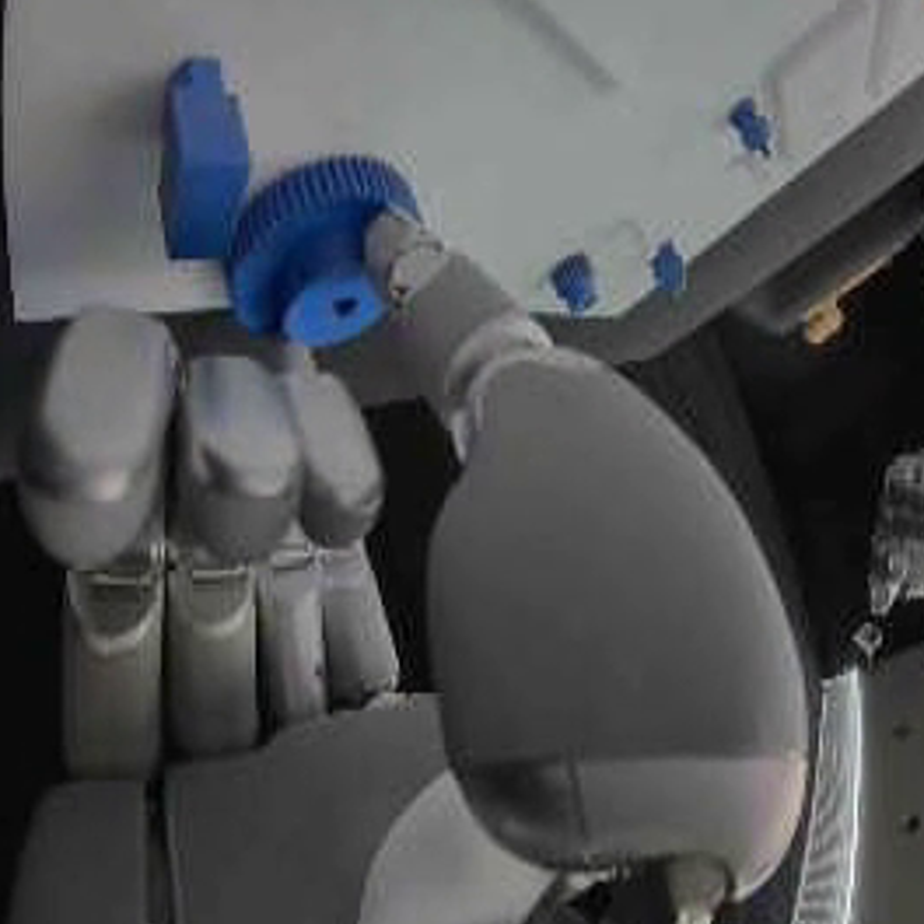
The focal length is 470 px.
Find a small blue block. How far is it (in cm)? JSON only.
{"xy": [201, 148], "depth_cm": 6.6}
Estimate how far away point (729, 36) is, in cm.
11.1
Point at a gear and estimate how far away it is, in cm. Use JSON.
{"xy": [316, 246], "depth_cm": 12.2}
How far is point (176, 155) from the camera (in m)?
0.066
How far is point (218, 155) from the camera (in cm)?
6.7
